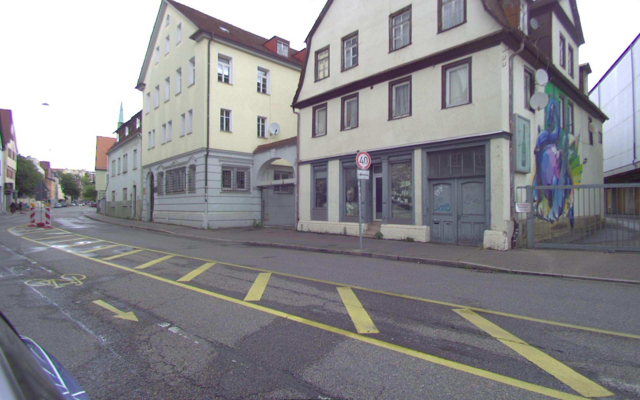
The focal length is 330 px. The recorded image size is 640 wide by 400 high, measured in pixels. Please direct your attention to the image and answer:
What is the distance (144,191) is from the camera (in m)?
27.0

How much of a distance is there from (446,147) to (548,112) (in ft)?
18.2

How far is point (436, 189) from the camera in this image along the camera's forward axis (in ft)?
40.7

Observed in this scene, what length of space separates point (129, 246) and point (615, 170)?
46.4 meters

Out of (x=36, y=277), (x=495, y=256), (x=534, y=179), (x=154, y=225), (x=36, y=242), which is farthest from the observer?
(x=154, y=225)

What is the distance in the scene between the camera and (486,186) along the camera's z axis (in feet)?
36.4

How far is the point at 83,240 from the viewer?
14.4 metres

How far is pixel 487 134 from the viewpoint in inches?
423

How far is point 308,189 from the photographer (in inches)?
673

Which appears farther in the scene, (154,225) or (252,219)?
(154,225)

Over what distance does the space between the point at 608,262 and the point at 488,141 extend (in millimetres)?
4513

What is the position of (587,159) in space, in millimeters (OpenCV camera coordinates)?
(14101, -1993, 17190)

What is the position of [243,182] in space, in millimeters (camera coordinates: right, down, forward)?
(-5319, -1199, 24657)

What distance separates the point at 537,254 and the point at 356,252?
5164 millimetres

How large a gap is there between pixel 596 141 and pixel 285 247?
19882mm

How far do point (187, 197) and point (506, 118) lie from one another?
57.1 feet

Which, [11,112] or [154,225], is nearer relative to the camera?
[154,225]

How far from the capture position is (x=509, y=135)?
10.6 meters

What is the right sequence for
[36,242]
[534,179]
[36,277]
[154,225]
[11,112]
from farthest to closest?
[11,112], [154,225], [36,242], [534,179], [36,277]

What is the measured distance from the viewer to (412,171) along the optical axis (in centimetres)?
1312

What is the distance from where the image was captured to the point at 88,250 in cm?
1099

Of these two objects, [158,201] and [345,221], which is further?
[158,201]

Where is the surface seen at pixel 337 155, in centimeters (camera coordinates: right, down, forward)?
(104, -199, 1560)
